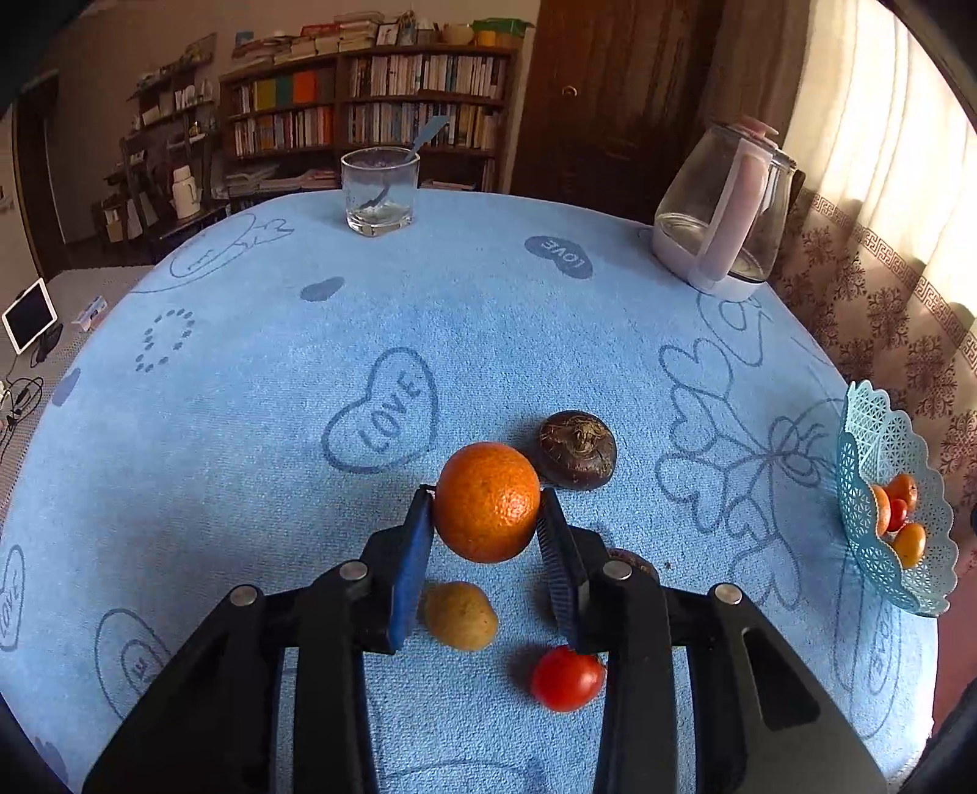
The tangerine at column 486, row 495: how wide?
3.1 cm.

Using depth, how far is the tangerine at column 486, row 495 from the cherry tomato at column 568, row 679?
7.6 cm.

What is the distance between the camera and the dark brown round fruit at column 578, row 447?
16.8 cm.

